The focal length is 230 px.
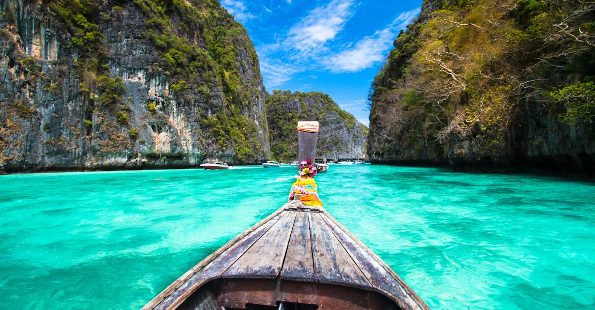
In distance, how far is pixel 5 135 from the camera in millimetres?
17578

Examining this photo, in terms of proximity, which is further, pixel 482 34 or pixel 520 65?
pixel 482 34

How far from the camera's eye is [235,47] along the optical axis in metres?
43.6

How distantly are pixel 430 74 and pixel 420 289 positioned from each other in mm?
17663

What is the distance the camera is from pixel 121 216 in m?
6.13

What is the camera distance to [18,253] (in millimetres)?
3783

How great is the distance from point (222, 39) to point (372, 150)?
33.5m

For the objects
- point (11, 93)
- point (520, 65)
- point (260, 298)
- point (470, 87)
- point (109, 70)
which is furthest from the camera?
point (109, 70)

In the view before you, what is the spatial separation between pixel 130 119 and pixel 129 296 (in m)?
26.9

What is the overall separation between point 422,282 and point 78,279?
438 cm

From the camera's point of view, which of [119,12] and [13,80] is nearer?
[13,80]

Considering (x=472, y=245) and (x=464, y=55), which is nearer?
(x=472, y=245)

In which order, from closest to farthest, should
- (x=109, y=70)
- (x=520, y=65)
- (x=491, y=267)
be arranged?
(x=491, y=267)
(x=520, y=65)
(x=109, y=70)

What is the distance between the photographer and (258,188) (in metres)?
11.4

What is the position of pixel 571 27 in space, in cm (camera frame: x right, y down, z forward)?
(903, -420, 770)

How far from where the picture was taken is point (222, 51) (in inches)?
1556

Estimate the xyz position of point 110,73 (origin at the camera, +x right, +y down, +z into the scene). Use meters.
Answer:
(-19.33, -8.44, 24.20)

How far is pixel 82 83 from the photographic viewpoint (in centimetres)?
2220

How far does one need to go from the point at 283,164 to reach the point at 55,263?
46.7 metres

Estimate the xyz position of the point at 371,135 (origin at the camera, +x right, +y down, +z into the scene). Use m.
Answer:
(13.21, -3.57, 41.84)

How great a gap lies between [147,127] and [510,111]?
29.7m

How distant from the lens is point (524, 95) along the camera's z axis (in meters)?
10.2

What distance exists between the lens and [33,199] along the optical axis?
8.16 meters
